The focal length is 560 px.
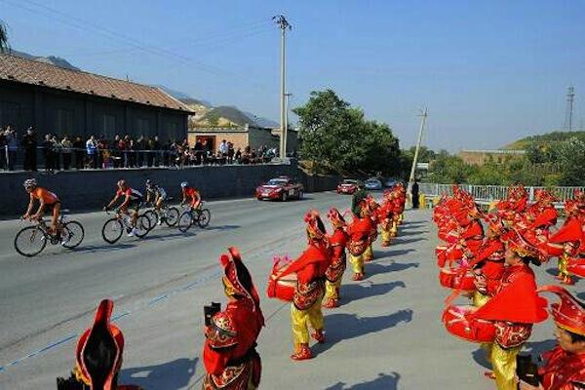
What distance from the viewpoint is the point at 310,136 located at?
2267 inches

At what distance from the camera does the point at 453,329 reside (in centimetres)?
567

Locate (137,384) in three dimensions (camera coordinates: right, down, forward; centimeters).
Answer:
(-173, 212, 622)

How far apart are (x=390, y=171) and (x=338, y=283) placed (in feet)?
220

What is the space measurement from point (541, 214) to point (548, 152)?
102 ft

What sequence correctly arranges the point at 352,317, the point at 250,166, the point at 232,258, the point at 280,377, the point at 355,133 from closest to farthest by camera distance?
the point at 232,258 < the point at 280,377 < the point at 352,317 < the point at 250,166 < the point at 355,133

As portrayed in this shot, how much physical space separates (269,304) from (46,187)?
55.1 ft

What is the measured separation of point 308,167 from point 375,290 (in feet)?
151

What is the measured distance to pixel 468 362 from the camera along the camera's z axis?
6824 millimetres

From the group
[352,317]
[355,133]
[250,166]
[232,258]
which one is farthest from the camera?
[355,133]

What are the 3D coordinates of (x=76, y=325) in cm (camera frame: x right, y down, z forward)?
(-322, 194, 829)

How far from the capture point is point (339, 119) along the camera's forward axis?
186 ft

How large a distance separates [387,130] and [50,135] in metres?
59.1

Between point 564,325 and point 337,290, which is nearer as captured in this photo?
point 564,325

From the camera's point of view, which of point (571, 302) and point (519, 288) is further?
point (519, 288)

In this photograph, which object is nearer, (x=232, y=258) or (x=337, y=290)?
(x=232, y=258)

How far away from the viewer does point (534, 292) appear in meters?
4.87

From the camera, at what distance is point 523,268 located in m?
5.55

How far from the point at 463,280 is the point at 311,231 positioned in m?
2.20

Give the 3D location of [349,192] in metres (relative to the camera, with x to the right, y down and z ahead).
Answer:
(4.76, -0.20, 46.41)

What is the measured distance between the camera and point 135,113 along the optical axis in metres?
33.7

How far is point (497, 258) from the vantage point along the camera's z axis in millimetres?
6770

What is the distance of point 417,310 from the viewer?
917cm
